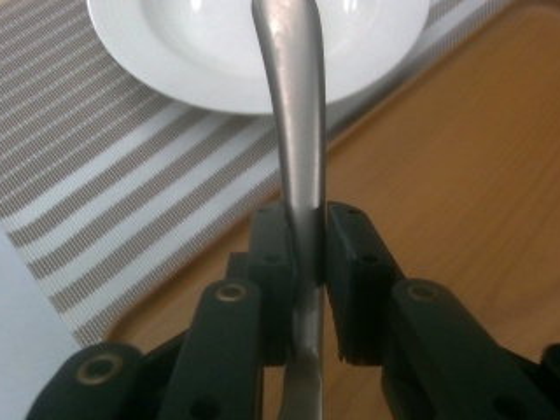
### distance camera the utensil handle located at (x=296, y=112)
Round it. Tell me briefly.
Close to 10 cm.

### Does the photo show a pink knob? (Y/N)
N

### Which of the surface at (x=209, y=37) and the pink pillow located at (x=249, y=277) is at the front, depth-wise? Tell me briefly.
I can't answer that: there isn't a pink pillow in the photo.

